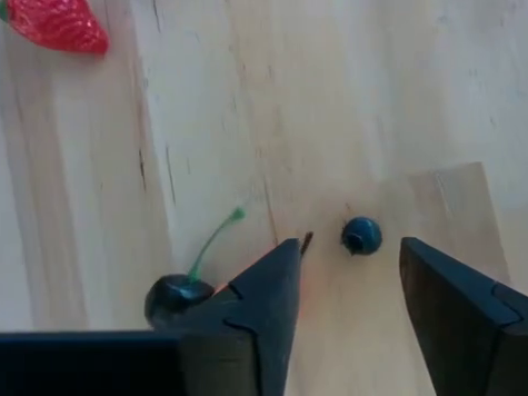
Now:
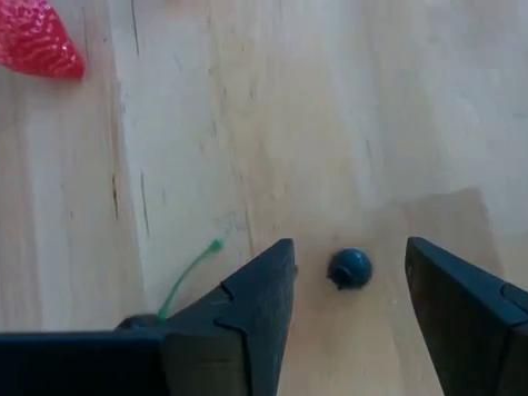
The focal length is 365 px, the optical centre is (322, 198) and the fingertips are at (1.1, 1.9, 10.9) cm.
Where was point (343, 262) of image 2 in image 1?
[356, 230]
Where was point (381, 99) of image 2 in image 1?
[392, 79]
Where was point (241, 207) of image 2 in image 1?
[261, 179]
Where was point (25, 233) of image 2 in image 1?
[59, 200]
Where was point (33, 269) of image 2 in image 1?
[70, 235]
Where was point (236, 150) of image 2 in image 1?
[255, 126]
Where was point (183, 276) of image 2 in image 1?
[208, 243]
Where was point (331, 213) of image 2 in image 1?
[344, 184]
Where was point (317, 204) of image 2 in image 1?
[330, 176]
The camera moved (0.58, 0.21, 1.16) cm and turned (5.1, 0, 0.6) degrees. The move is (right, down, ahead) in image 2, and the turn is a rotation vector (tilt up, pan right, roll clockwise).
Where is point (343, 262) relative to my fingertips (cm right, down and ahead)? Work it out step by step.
Same point in image 1: (356, 230)
Lens distortion: small
Corrected for the turn = (356, 230) rotated by (-5.1, 0, -0.6) degrees = (357, 263)
Disparity in x = 357 - 343 = 14 px
Pixels from centre = 357 - 322 = 35 px
Depth = (focal length * move right - pixels from centre * move ahead) / disparity = (365 * 0.58 - 35 * 1.16) / 14 = (211.7 - 40.6) / 14 = 171.1 / 14 = 12.2 cm
Right of the camera = (x - centre x) * depth / focal length = (343 - 322) * 12.2 / 365 = 0.7 cm
Down from the camera = (y - centre y) * depth / focal length = (262 - 198) * 12.2 / 365 = 2.1 cm
From the fingertips = (right, down, depth) - fingertips = (0.7, 2.1, 12.2) - (1.1, 1.9, 10.9) = (-0.4, 0.2, 1.3) cm
If I closed now, would that point be between the fingertips? maybe
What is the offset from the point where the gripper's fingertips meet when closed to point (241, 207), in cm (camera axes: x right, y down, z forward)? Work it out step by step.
Same point in image 1: (261, 179)
Lens distortion: small
Corrected for the turn = (261, 179) rotated by (-5.1, 0, -0.6) degrees = (261, 212)
Disparity in x = 261 - 241 = 20 px
Pixels from centre = 261 - 322 = -61 px
Depth = (focal length * move right - pixels from centre * move ahead) / disparity = (365 * 0.58 - (-61) * 1.16) / 20 = (211.7 - (-70.76)) / 20 = 282.46 / 20 = 14.1 cm
Right of the camera = (x - centre x) * depth / focal length = (241 - 322) * 14.1 / 365 = -3.1 cm
Down from the camera = (y - centre y) * depth / focal length = (207 - 198) * 14.1 / 365 = 0.3 cm
From the fingertips = (right, down, depth) - fingertips = (-3.1, 0.3, 14.1) - (1.1, 1.9, 10.9) = (-4.2, -1.6, 3.2) cm
If I closed now, would that point be between the fingertips? no
